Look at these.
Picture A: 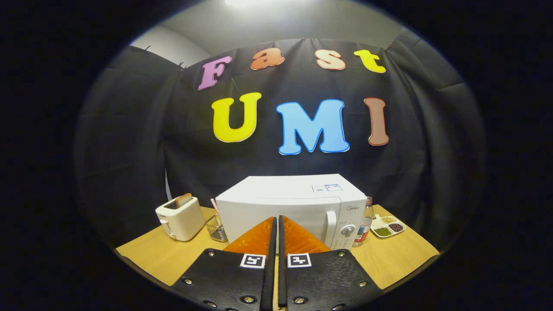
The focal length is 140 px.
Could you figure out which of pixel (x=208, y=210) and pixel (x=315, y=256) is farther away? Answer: pixel (x=208, y=210)
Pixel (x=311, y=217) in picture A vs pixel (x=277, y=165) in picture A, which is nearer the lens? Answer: pixel (x=311, y=217) in picture A
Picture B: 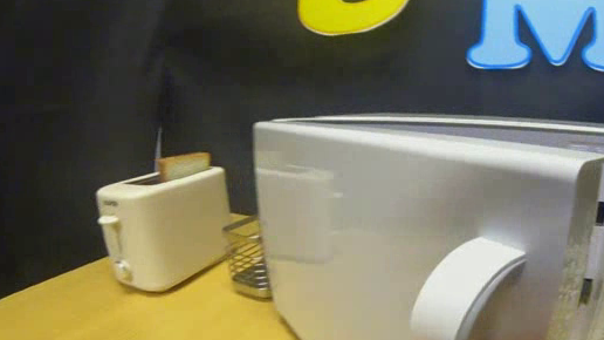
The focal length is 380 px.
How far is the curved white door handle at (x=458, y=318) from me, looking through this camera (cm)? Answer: 9.7 centimeters
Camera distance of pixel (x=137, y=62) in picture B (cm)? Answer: 97.0 centimeters
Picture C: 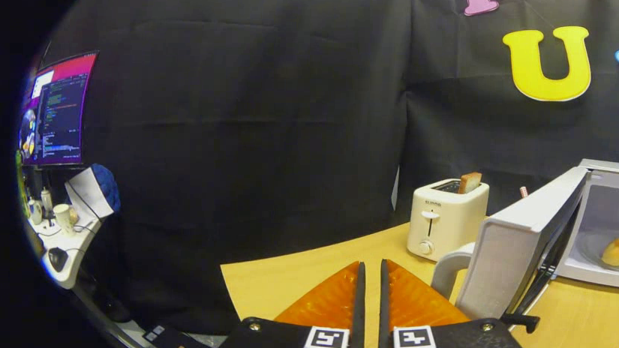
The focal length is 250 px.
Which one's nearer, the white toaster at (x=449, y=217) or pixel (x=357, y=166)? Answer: the white toaster at (x=449, y=217)
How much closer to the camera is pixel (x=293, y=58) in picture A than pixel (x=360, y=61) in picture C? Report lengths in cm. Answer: 19.3 centimeters
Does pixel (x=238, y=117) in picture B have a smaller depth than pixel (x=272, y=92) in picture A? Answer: no
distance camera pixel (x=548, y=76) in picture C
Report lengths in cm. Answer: 39.4 centimeters
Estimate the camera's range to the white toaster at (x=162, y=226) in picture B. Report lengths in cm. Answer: 50.3 centimeters
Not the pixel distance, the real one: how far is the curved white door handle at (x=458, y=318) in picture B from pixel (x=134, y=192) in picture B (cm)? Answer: 47.9 centimeters
